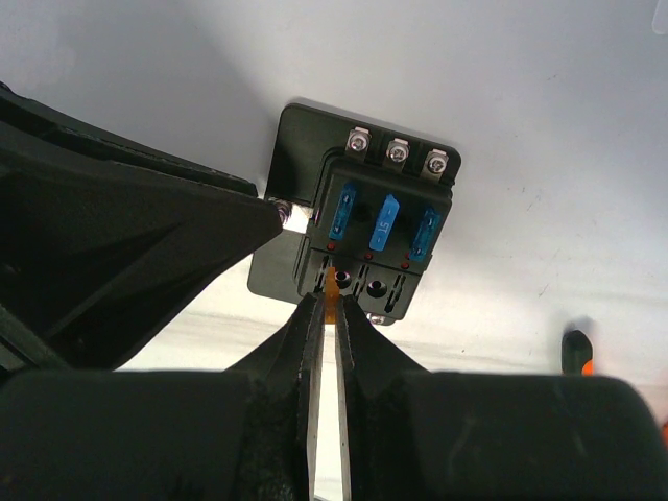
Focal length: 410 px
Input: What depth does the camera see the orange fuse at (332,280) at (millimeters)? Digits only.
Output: 150
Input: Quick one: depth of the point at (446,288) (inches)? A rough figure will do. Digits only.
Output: 7
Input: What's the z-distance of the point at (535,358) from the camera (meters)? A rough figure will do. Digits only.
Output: 0.21
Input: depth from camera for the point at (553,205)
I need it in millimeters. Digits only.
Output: 168
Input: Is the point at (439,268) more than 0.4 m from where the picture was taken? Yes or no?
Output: no
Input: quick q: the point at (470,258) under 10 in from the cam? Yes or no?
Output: yes
